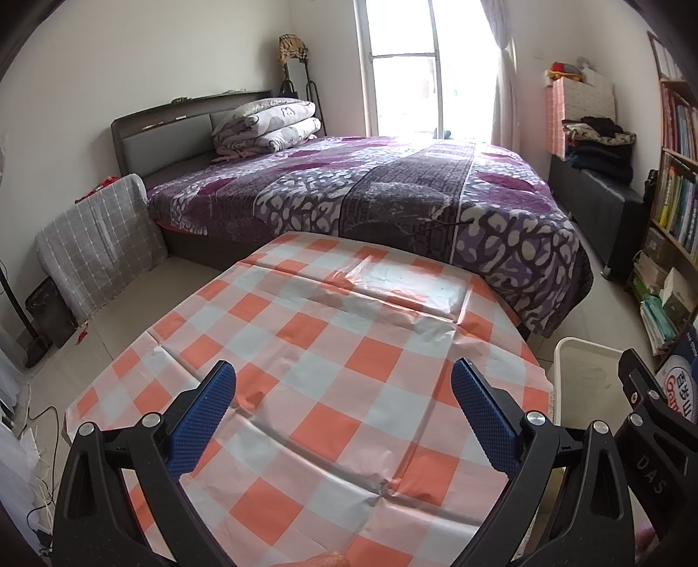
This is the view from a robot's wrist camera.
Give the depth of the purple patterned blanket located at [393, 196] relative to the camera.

22.1 inches

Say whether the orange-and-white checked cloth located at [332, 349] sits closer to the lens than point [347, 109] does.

yes

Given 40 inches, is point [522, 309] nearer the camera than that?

yes

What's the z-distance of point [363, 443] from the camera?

9.5 inches

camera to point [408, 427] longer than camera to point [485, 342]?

no

